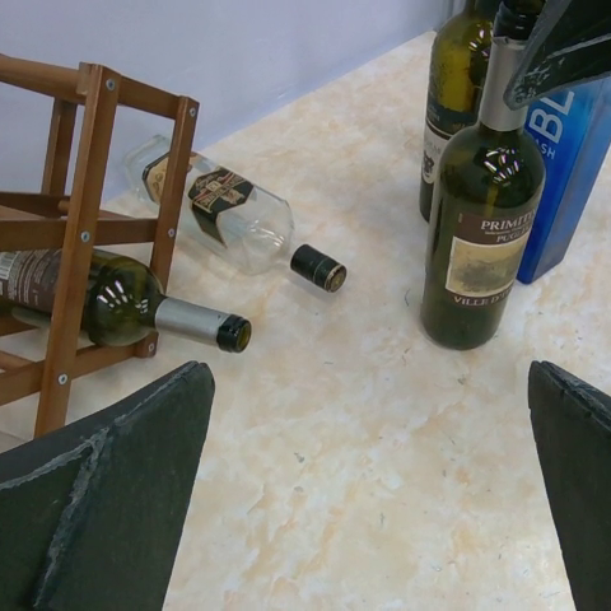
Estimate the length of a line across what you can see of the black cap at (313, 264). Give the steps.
Physical span ≈ 5.3 cm
Edge pixels: (295, 253), (342, 283)
Span in the image = √((342 - 295)² + (283 - 253)²) = 56 px
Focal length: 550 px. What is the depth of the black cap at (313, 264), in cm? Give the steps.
Distance = focal length × physical span / span in the image = 550 × 5.3 / 56 = 52.1 cm
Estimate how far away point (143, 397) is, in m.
0.114
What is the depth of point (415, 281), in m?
0.553
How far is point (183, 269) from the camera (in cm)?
56.7
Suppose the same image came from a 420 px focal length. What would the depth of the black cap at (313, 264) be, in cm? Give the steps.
Distance = focal length × physical span / span in the image = 420 × 5.3 / 56 = 39.8 cm
